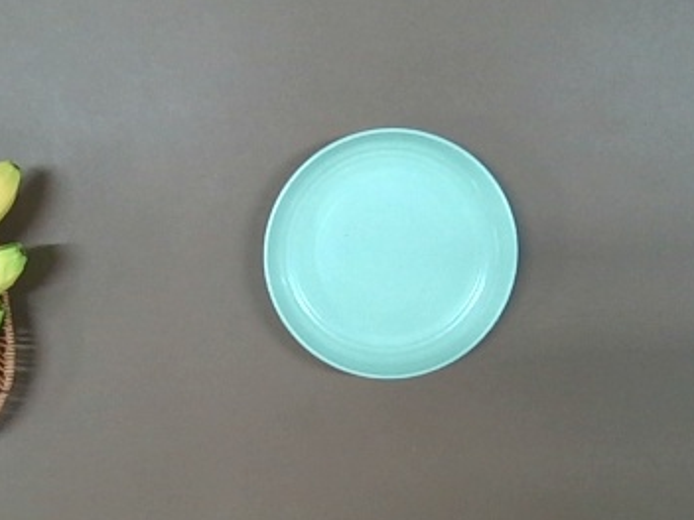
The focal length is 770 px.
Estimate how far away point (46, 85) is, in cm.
61.0
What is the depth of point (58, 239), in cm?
63.4
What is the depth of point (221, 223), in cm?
62.7
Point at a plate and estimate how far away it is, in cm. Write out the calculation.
Pixel: (391, 231)
Edge pixels: (265, 254), (517, 254)
Size in the image = 517 - 265 = 252 px
True size ≈ 20.0 cm
Distance from the camera = focal length * true size / size in the image = 770 * 20.0 / 252 = 61.1 cm
